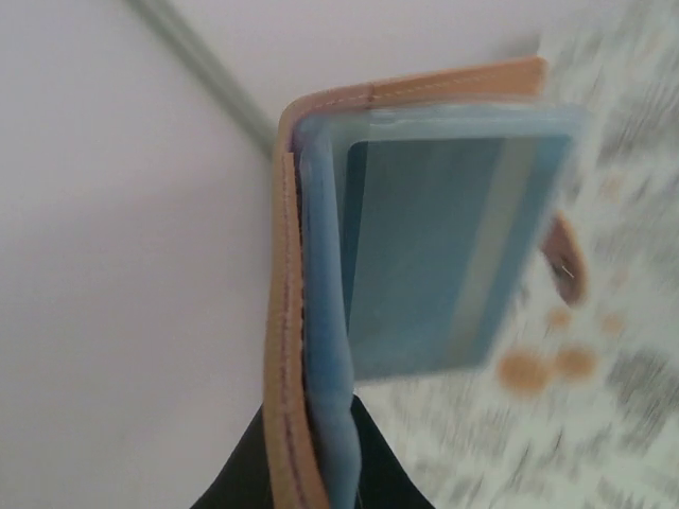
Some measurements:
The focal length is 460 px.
Question: Taking 0.3m as the threshold, is the card holder at pixel (416, 244) beyond it from the camera? True or false?
Answer: False

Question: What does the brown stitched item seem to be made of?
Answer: Leather or imitation leather

Question: Work out how far pixel (22, 198) is from the camera's viewpoint. Give it in metres. Round it.
Answer: 0.28

Question: How much farther from the camera is pixel (236, 102) than pixel (138, 108), in metres? Round it.
Answer: 0.16

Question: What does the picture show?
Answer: A blurry close-up shows a brown stitched holder with a clear sleeve and a blue-teal card, held by dark gripper fingers, with a pale wall and a speckled surface with orange spots behind it.

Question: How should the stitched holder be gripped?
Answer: Gently, without creasing the clear sleeve

